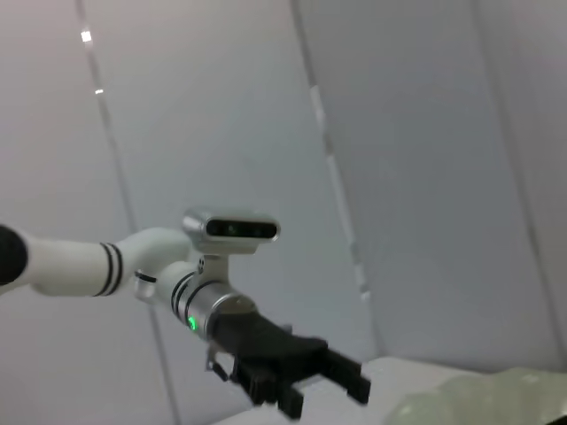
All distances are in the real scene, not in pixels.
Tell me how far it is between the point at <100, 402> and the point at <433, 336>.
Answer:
Around 54.7 centimetres
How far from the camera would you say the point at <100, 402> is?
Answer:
Around 84.1 centimetres
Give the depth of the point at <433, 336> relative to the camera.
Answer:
Around 90.8 centimetres
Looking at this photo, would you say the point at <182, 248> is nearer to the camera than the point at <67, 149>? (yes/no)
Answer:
Yes
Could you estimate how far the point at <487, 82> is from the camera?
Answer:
Around 72.6 centimetres
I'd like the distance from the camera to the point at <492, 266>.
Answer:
Around 77.6 centimetres
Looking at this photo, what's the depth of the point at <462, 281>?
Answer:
Around 83.1 centimetres
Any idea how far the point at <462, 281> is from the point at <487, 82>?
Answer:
Around 29.9 centimetres
